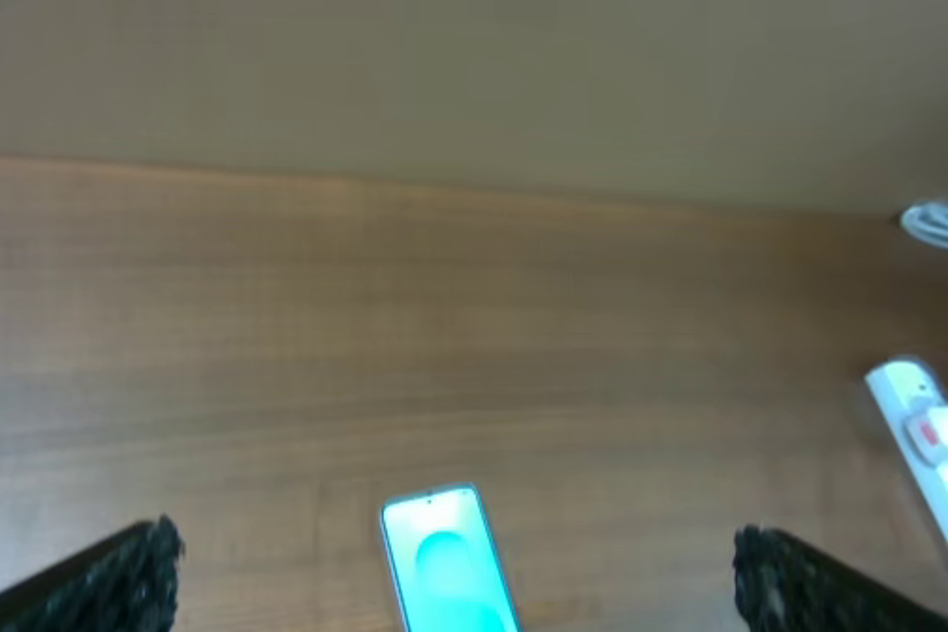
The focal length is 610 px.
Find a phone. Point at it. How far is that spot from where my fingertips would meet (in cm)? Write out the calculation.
Where the fingertips would meet: pixel (461, 556), depth ≈ 9.5 cm
Phone: pixel (452, 589), depth ≈ 38.6 cm
Forward = object depth - fingertip depth = 38.6 - 9.5 = 29.1 cm
Right of the fingertips ≈ -0.9 cm
Down from the fingertips ≈ 12.4 cm
Total distance = sqrt(forward^2 + right^2 + down^2) = sqrt(29.1^2 + (-0.9)^2 + 12.4^2) = 31.6 cm
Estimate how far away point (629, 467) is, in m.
0.474
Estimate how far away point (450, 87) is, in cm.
48.8
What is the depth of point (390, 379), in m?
0.460
